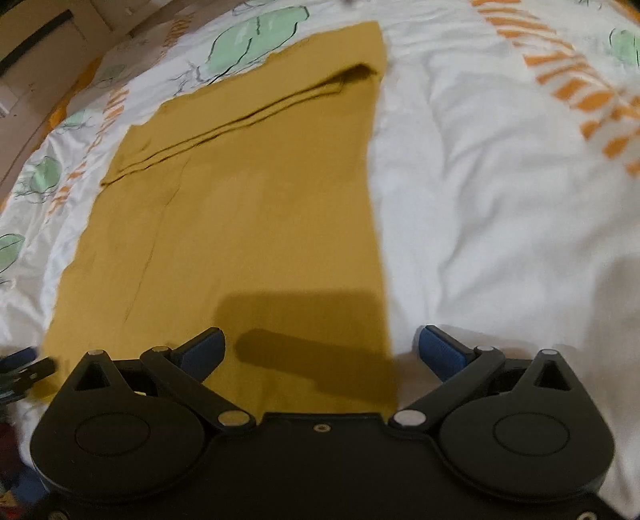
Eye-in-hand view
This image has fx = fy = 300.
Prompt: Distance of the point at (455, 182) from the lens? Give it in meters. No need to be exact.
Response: 0.16

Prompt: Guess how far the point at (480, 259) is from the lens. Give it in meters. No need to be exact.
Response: 0.14

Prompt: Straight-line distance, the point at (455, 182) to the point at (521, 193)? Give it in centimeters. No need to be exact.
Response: 4

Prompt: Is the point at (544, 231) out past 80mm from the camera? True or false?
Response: True.

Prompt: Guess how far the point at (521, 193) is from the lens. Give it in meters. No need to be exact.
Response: 0.14

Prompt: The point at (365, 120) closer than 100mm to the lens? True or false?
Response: False.

